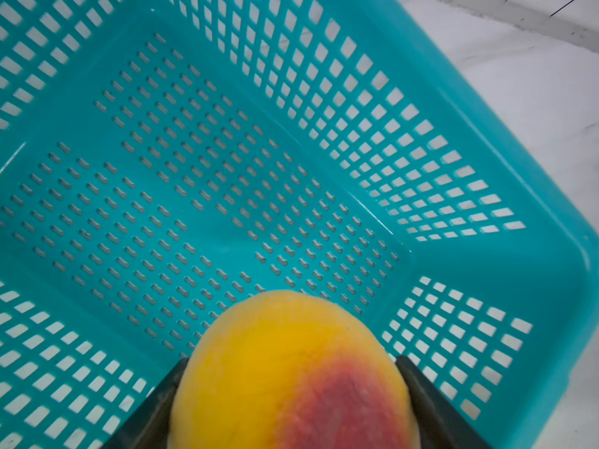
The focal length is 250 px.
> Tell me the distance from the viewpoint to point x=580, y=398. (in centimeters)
27.1 cm.
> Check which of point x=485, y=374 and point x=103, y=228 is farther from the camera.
Point x=103, y=228.
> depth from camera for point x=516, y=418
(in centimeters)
12.7 cm.
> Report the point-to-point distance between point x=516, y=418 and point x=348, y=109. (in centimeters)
17.9 cm.
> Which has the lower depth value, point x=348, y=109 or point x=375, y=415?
Point x=375, y=415.
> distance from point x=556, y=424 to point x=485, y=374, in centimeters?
22.6 cm.
